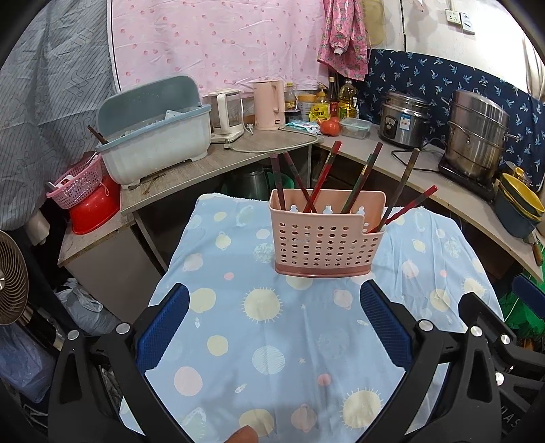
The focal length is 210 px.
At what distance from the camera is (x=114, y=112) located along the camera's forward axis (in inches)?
20.39

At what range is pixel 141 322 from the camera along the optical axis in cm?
6.8

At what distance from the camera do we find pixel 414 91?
801mm

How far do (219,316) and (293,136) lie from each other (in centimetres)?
75.5

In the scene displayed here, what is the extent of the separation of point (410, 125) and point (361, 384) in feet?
3.216

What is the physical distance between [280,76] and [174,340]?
1.222 meters

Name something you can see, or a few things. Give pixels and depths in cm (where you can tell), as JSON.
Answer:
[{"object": "pink perforated utensil holder", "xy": [325, 235], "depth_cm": 31.0}, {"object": "counter", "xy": [392, 160], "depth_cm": 70.9}, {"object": "blue dish drainer", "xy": [153, 140], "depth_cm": 53.6}, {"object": "light blue patterned cloth", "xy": [273, 341], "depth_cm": 28.4}, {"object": "steel steamer pot", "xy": [477, 136]}, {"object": "rice cooker", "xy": [404, 119], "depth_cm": 72.8}]

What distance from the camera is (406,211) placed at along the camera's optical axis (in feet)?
0.880

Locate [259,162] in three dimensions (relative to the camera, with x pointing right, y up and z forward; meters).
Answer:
(-0.061, 0.260, 0.899)

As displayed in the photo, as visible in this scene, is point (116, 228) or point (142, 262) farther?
point (142, 262)

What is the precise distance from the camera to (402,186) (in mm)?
241

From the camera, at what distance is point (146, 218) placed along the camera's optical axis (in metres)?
0.616

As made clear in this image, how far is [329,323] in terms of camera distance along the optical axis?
0.980 ft

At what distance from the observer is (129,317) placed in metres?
0.718

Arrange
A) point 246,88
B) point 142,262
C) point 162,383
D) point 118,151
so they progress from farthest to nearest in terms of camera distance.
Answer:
point 246,88
point 142,262
point 118,151
point 162,383

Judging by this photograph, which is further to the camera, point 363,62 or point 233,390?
point 363,62

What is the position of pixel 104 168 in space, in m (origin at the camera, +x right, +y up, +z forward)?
(-0.644, 0.201, 0.588)

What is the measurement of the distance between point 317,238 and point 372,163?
0.146 m
